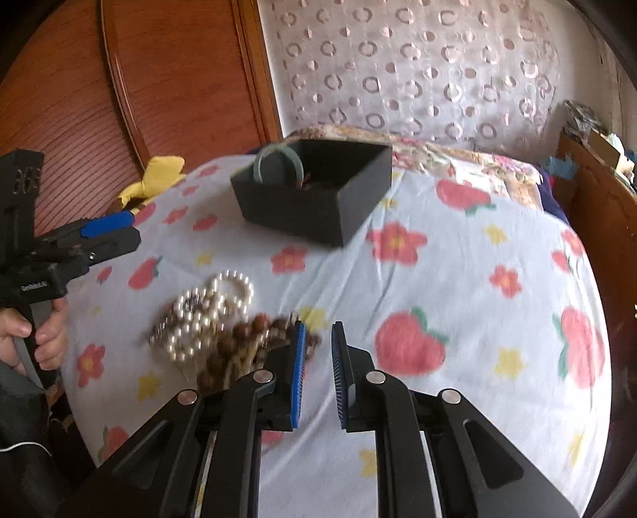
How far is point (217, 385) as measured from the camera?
13.0 cm

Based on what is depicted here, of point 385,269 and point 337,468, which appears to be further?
point 385,269

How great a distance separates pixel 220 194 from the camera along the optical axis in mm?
334

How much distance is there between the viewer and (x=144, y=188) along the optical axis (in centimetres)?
56.7

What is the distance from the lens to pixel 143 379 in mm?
146

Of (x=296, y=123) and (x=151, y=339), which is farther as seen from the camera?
(x=296, y=123)

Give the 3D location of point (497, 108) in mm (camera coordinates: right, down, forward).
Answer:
(1339, -1186, 1147)

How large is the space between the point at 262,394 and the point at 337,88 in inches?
86.55

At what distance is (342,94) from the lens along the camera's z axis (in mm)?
1656

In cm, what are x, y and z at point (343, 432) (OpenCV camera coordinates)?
(1.5, 9.2, 11.6)

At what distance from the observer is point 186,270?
0.227 meters

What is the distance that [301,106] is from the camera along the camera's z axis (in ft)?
6.149

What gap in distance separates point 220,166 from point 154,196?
36.5 cm

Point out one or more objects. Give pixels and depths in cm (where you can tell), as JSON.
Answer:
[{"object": "brown wooden bead strand", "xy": [239, 346]}, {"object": "black box", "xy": [314, 191], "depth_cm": 18.0}, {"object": "green bangle", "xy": [274, 163]}, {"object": "flowered bedspread", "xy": [458, 279], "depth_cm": 17.7}, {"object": "pearl bracelet", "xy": [223, 295]}]

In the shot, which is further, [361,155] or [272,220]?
[361,155]

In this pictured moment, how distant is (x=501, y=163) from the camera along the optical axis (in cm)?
85.9

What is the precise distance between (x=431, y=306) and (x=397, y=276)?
37mm

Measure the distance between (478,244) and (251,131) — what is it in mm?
1285
